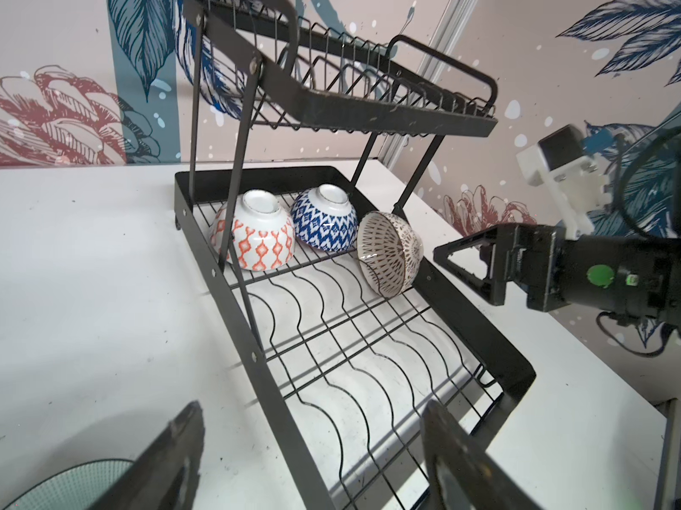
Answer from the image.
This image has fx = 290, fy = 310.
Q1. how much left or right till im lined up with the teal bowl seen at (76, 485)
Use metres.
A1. left by 0.135 m

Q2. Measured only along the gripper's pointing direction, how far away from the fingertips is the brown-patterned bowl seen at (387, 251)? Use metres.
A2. 0.296 m

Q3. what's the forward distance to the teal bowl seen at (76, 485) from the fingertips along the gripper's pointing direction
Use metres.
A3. 0.027 m

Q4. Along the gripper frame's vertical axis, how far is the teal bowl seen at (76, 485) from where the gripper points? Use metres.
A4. down by 0.100 m

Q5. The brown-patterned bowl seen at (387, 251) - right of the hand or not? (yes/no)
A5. yes

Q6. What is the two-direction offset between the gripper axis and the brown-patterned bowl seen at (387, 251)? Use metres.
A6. right by 0.109 m; down by 0.097 m

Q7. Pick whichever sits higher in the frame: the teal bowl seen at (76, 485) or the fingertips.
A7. the fingertips

